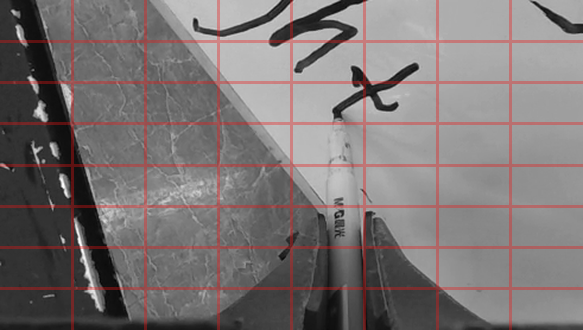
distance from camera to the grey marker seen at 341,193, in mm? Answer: 154
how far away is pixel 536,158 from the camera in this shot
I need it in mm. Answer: 152
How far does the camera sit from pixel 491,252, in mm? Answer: 181
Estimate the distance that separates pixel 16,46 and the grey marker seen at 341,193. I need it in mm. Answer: 165
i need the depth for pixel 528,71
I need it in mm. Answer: 140
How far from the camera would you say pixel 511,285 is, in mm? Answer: 184
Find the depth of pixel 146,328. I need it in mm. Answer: 36
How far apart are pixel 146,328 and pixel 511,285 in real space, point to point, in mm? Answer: 178
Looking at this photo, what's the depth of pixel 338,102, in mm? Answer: 185
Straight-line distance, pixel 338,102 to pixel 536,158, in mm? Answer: 71
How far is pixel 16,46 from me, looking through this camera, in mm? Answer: 235
